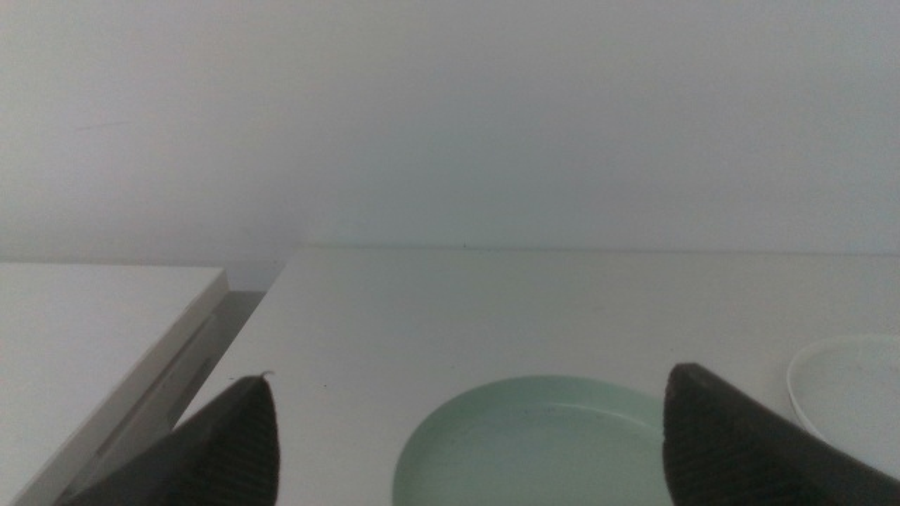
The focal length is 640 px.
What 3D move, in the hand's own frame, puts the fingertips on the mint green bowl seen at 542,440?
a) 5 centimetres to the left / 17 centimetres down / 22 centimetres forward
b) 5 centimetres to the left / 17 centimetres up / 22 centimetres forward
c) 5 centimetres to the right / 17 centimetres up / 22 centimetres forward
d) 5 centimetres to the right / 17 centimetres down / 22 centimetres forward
d

